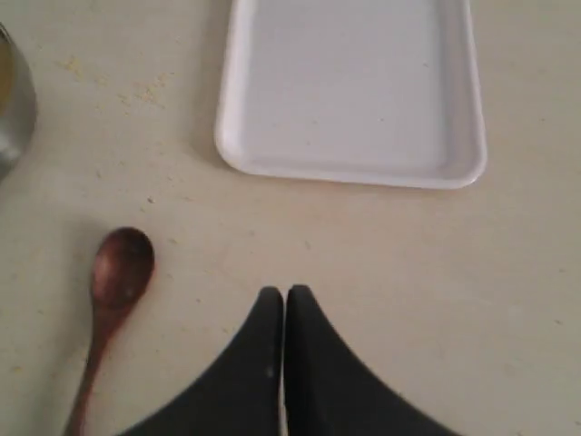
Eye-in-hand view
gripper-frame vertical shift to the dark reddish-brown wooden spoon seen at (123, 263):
down by 6.9 cm
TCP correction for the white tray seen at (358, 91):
right by 5.9 cm and up by 2.8 cm
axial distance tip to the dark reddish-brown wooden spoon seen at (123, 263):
15.9 cm
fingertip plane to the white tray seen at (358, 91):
26.6 cm
